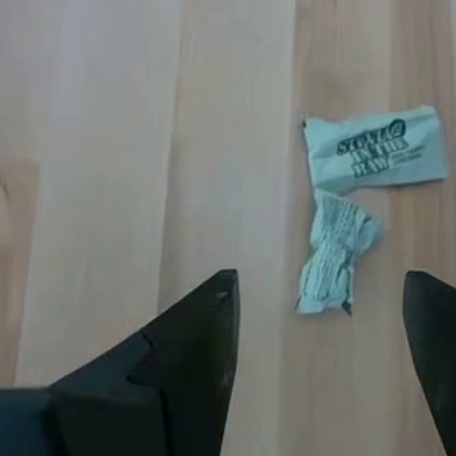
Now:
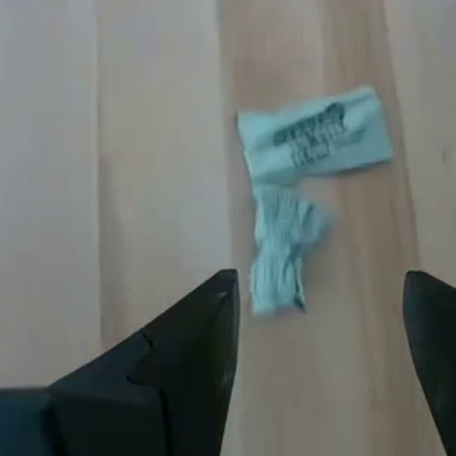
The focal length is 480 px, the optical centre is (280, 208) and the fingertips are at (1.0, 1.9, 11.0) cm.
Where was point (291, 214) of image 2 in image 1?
[349, 221]
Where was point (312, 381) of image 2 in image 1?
[349, 383]
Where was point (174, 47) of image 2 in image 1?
[252, 49]
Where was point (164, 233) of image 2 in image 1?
[225, 226]
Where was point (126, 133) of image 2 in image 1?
[199, 126]
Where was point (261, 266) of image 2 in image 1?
[314, 268]
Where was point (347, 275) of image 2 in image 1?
[393, 285]
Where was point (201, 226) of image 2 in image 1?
[261, 224]
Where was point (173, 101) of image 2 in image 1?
[246, 100]
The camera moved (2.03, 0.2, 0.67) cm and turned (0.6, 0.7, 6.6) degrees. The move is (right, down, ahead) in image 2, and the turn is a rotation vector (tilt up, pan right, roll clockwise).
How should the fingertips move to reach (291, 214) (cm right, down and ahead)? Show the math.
Same point in image 1: (349, 221)
Lens distortion: small
Without the rotation = (349, 221) rotated by (-0.6, -0.7, -6.6) degrees = (344, 218)
Disparity in x = 344 - 291 = 53 px
Pixels from centre = 344 - 280 = 64 px
Depth = (focal length * move right - pixels from centre * move ahead) / disparity = (480 * 2.03 - 64 * 0.67) / 53 = (974.4 - 42.88) / 53 = 931.52 / 53 = 17.6 cm
Right of the camera = (x - centre x) * depth / focal length = (291 - 280) * 17.6 / 480 = 0.4 cm
Down from the camera = (y - centre y) * depth / focal length = (214 - 208) * 17.6 / 480 = 0.2 cm
Offset = (right, down, depth) - fingertips = (0.4, 0.2, 17.6) - (1.0, 1.9, 11.0) = (-0.6, -1.7, 6.6) cm
Between the fingers? no
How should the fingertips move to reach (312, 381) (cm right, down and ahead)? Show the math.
Same point in image 1: (349, 383)
Lens distortion: small
Without the rotation = (349, 383) rotated by (-0.6, -0.7, -6.6) degrees = (363, 380)
Disparity in x = 363 - 312 = 51 px
Pixels from centre = 363 - 280 = 83 px
Depth = (focal length * move right - pixels from centre * move ahead) / disparity = (480 * 2.03 - 83 * 0.67) / 51 = (974.4 - 55.61) / 51 = 918.79 / 51 = 18.0 cm
Right of the camera = (x - centre x) * depth / focal length = (312 - 280) * 18.0 / 480 = 1.2 cm
Down from the camera = (y - centre y) * depth / focal length = (381 - 208) * 18.0 / 480 = 6.5 cm
Offset = (right, down, depth) - fingertips = (1.2, 6.5, 18.0) - (1.0, 1.9, 11.0) = (0.2, 4.6, 7.0) cm
Between the fingers? no
